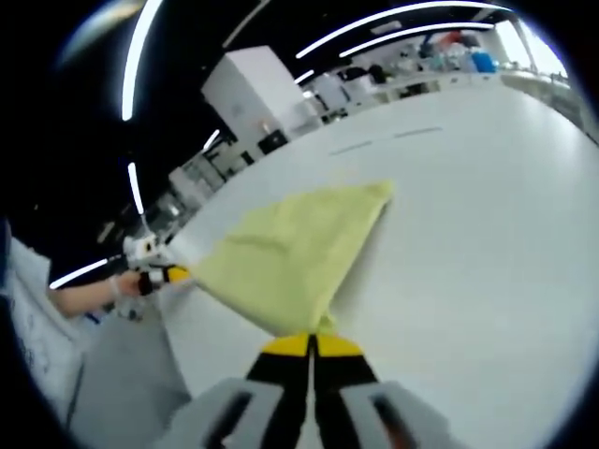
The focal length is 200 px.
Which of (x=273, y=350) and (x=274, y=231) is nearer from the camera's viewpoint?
(x=273, y=350)

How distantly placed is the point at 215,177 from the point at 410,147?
6.315 metres

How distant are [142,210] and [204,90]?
376.9cm

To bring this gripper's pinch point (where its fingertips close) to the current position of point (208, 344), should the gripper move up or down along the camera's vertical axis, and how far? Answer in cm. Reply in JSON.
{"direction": "down", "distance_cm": 8.2}

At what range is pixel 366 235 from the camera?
187 mm

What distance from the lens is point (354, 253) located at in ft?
0.580

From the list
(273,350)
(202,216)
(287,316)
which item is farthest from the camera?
(202,216)

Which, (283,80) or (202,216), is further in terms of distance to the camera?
(283,80)

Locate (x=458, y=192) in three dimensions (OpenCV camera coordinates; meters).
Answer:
(0.166, -0.055, 0.166)

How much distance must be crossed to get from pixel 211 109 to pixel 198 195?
10.256ft

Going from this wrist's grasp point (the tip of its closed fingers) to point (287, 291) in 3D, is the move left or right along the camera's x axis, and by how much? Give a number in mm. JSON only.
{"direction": "left", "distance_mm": 30}

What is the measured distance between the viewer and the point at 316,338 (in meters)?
0.107

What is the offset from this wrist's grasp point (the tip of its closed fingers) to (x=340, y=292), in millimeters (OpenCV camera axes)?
(17, -10, 42)

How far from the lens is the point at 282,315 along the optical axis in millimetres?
166

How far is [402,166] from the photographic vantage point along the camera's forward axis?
0.861 feet

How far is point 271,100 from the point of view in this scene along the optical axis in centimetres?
230.5

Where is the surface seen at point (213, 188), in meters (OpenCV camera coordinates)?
(-2.919, -1.652, 5.456)

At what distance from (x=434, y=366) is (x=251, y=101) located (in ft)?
10.503

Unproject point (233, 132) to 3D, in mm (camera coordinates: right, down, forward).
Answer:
(-1281, -1884, 2835)

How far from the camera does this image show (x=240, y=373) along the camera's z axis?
0.510ft

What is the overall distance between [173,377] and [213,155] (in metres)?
6.302

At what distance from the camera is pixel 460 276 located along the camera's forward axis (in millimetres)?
114

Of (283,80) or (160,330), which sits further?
(283,80)

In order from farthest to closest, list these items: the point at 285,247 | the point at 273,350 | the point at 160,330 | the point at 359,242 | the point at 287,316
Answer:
the point at 160,330 > the point at 285,247 > the point at 359,242 > the point at 287,316 > the point at 273,350

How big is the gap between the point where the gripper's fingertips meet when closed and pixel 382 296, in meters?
0.052

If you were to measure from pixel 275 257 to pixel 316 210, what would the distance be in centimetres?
8.8

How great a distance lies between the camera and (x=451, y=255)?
0.423 ft
